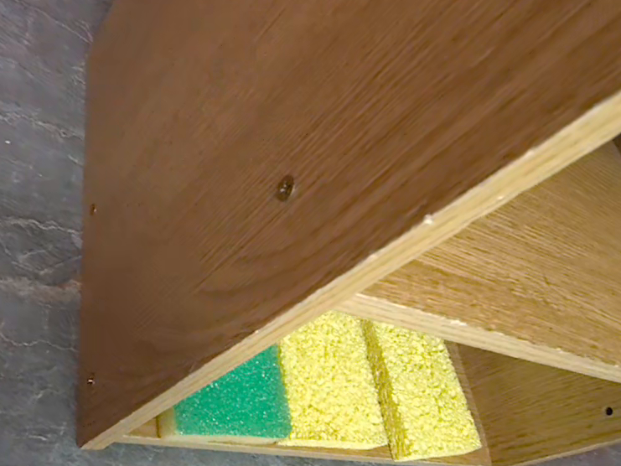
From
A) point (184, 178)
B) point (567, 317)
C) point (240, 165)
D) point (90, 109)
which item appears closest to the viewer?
point (240, 165)

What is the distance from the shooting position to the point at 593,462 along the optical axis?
1.950 ft

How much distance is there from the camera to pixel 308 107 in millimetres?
175

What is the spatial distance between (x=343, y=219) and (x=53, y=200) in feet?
0.72

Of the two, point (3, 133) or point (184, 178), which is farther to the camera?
point (3, 133)

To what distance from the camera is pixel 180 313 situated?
0.682 feet

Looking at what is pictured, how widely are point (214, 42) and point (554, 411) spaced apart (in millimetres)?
328

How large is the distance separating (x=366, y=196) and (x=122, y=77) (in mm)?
218

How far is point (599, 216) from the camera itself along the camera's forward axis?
34.5 cm

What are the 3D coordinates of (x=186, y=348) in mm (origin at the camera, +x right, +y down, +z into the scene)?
(-45, 39, 198)

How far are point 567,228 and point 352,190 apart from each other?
18.6 cm

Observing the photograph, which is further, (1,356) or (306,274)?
(1,356)

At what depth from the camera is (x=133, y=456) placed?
272 mm

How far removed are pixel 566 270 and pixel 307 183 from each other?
15.7 centimetres

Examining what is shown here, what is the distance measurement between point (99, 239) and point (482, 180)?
0.716ft

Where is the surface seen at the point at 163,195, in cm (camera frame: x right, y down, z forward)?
(-6.5, -1.5, 24.0)

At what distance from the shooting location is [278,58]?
0.634 feet

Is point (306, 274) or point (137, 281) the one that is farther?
point (137, 281)

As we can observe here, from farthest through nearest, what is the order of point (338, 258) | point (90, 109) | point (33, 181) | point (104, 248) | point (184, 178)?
point (90, 109), point (33, 181), point (104, 248), point (184, 178), point (338, 258)

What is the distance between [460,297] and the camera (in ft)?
0.67

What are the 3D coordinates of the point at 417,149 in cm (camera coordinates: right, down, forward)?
(2.3, -1.8, 14.1)

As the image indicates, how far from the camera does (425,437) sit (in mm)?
378

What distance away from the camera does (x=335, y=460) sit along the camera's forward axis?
36.6 cm
